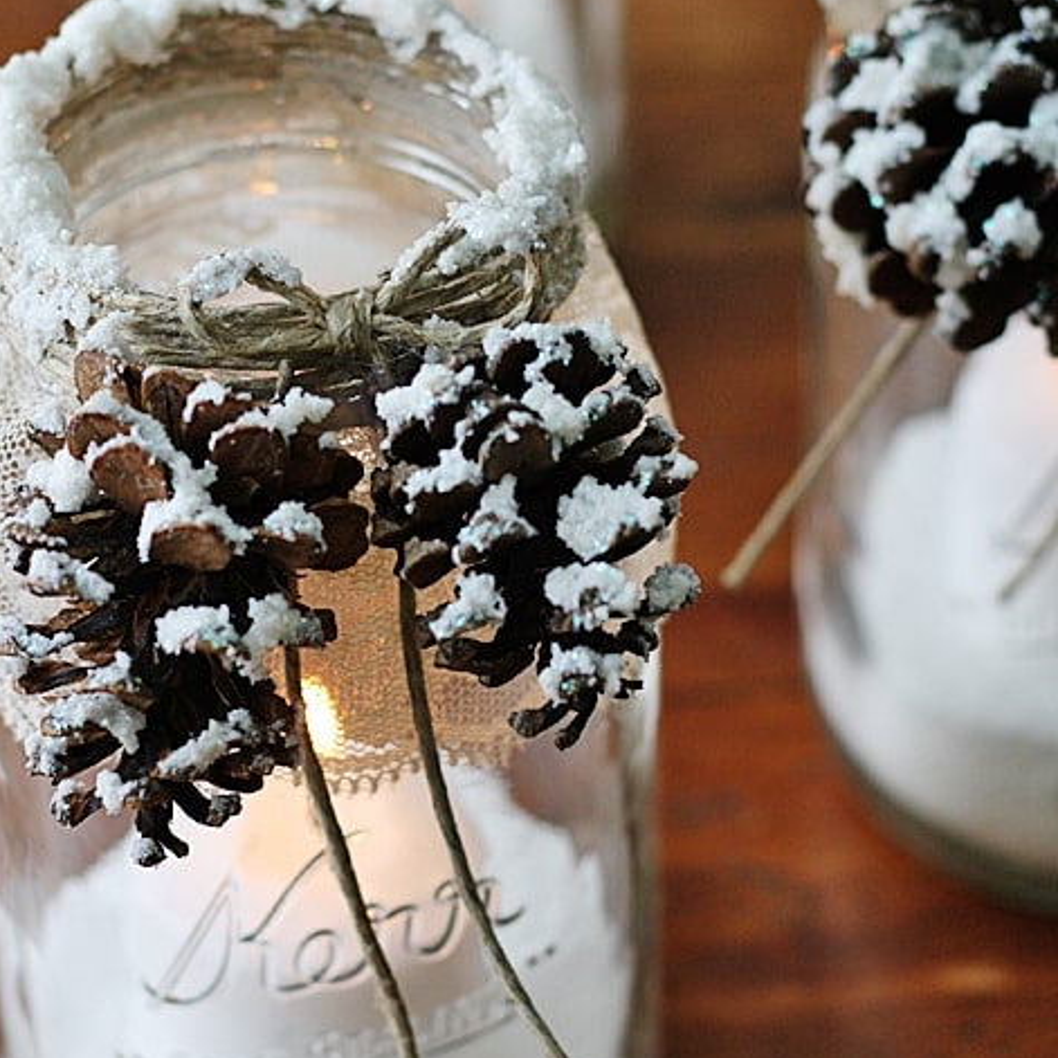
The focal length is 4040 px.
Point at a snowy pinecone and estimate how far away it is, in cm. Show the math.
Position in the image: (171, 589)
Edges: (140, 859), (212, 382)
Span in pixels = √((212 - 140)² + (859 - 382)²) = 482 px
True span ≈ 6.0 cm
Distance = focal length · true span / span in pixels = 4040 · 6.0 / 482 = 50.3 cm
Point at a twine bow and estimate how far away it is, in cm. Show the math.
Position in the image: (351, 315)
Edges: (55, 356), (576, 279)
Span in pixels = √((576 - 55)² + (356 - 279)²) = 527 px
True span ≈ 6.7 cm
Distance = focal length · true span / span in pixels = 4040 · 6.7 / 527 = 51.4 cm
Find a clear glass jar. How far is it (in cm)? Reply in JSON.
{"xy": [252, 933], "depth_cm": 57.9}
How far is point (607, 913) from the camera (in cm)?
60.4
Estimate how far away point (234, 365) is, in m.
0.515
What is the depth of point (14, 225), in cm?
52.4
